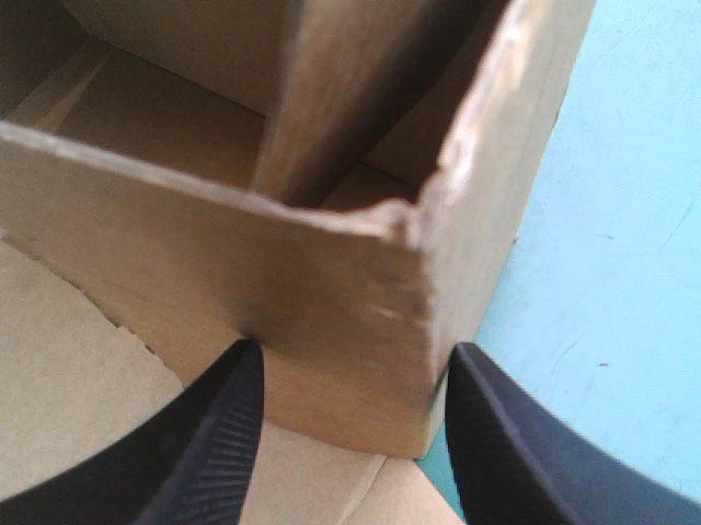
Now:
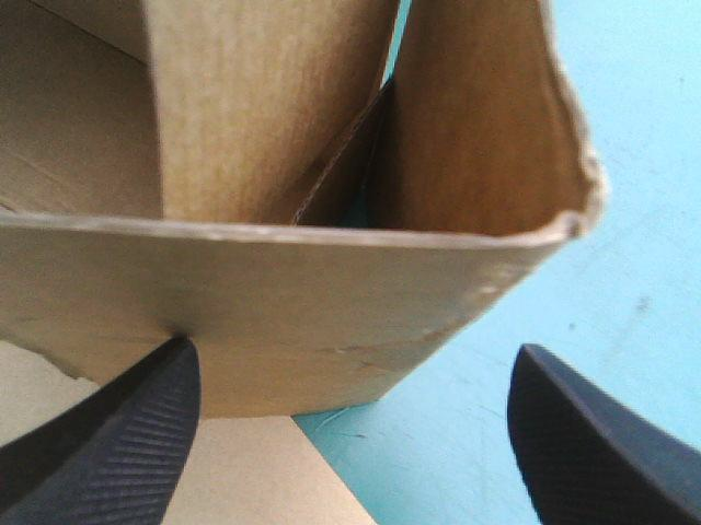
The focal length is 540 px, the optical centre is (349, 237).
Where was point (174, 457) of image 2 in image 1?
on the gripper
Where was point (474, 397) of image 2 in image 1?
out of view
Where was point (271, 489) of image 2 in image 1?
hidden
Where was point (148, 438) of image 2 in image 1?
on the gripper
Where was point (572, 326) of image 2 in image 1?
out of view
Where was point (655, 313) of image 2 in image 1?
out of view
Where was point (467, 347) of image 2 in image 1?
[689, 254]
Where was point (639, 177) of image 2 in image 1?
out of view
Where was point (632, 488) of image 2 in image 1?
on the gripper
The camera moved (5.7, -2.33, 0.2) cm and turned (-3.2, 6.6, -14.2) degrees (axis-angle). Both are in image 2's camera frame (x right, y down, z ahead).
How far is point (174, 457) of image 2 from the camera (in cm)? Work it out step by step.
Match in image 1: it moves with the camera, so can't triangulate
Depth ≈ 10.7 cm
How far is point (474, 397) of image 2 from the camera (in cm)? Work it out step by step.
Match in image 1: out of view, so can't triangulate
Depth ≈ 23.1 cm
